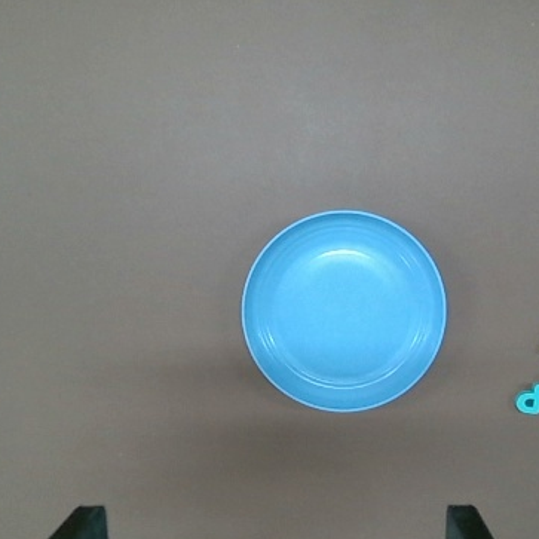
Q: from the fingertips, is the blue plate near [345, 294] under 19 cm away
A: No.
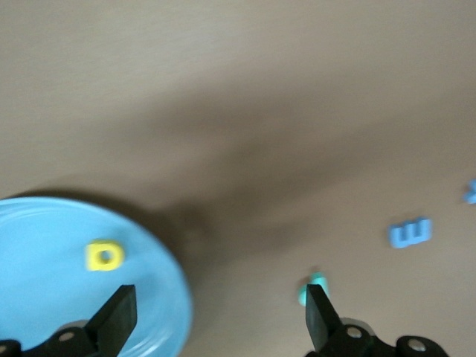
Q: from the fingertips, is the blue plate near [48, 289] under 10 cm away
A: No.
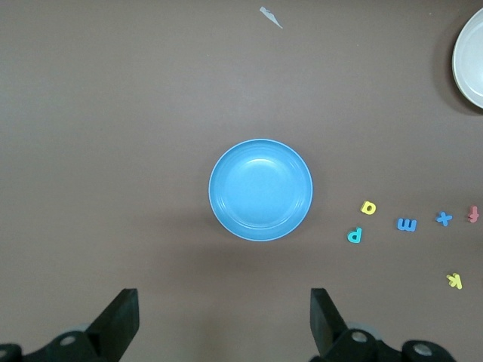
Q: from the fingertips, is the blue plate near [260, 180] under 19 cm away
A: No.
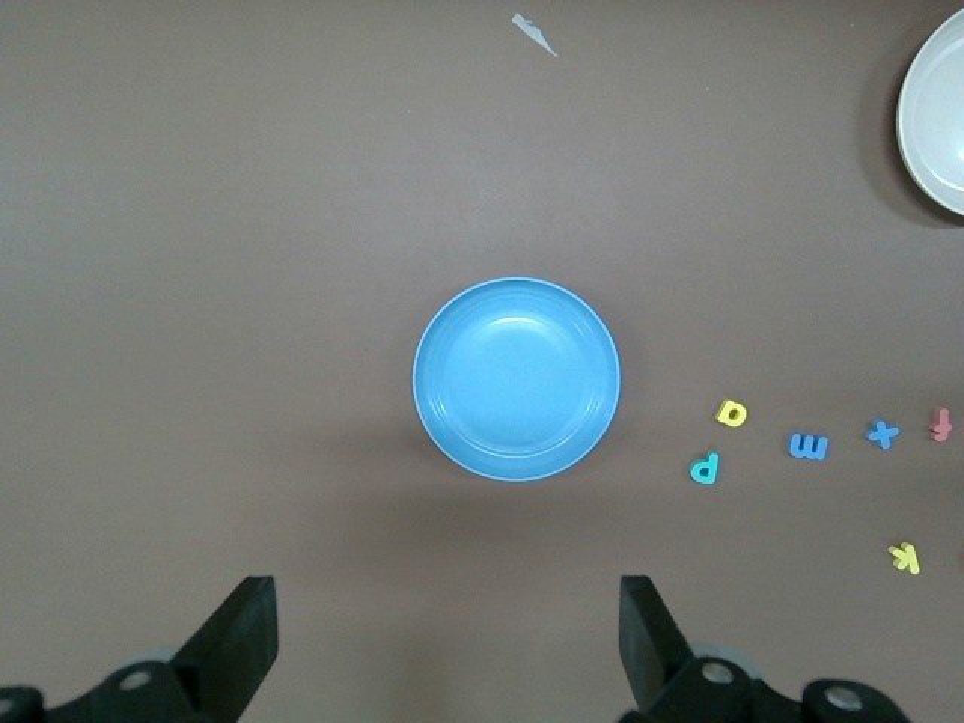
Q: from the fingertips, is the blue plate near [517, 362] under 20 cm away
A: No.
